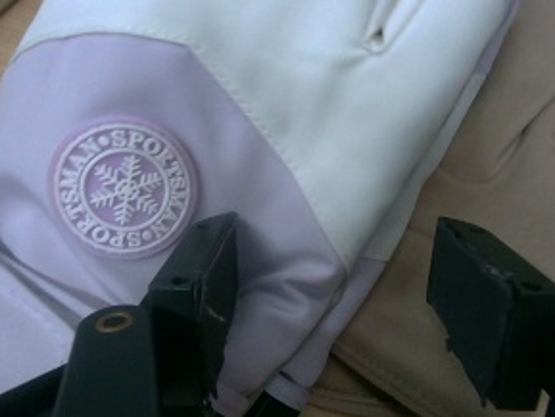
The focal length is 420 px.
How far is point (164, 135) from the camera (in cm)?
9.3
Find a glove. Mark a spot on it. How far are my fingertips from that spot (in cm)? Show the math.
Where the fingertips would meet: at (326, 254), depth: about 11.2 cm
Glove: at (191, 110), depth: about 9.3 cm
Ahead = object depth - fingertip depth = 9.3 - 11.2 = -1.9 cm
Right of the fingertips: about -3.2 cm
Down from the fingertips: about -3.3 cm
Straight-line distance = sqrt(ahead^2 + right^2 + down^2) = sqrt((-1.9)^2 + (-3.2)^2 + (-3.3)^2) = 5.0 cm
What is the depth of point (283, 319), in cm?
9.7
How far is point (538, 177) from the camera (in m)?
0.129
